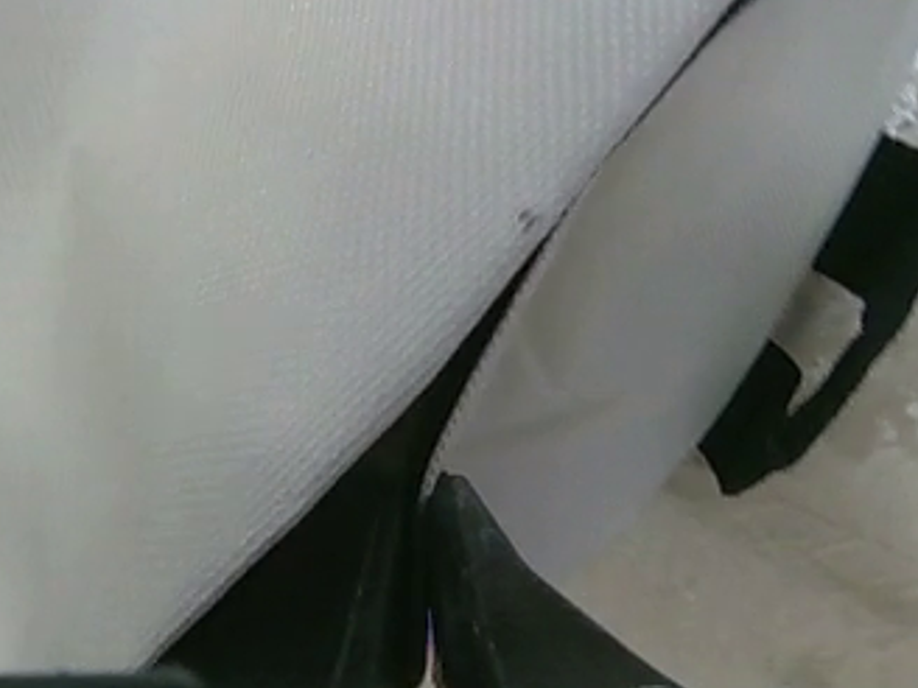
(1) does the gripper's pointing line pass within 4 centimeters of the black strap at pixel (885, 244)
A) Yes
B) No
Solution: B
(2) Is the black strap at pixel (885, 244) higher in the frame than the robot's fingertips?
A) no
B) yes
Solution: B
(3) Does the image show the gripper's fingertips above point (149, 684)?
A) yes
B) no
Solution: A
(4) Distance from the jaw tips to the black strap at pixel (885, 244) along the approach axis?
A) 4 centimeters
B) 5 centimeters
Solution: B
